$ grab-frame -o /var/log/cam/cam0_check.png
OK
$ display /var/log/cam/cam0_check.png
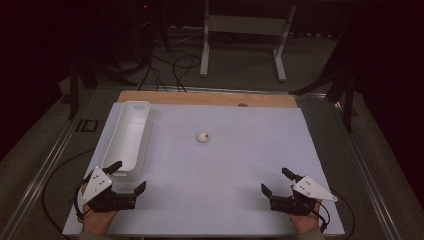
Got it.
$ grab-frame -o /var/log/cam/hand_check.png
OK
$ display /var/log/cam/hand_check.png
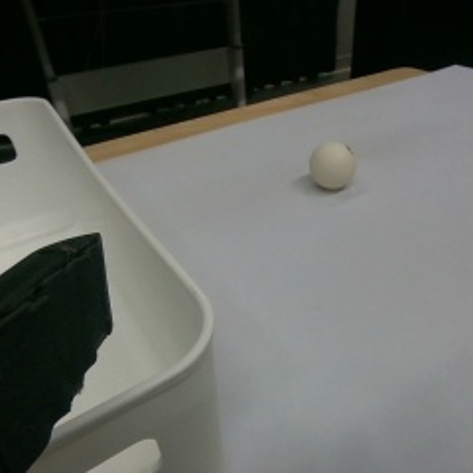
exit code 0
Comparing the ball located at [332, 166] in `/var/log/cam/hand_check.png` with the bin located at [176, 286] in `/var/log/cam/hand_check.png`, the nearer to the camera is the bin.
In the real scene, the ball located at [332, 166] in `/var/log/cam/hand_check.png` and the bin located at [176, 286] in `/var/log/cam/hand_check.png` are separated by 0.234m, point to point.
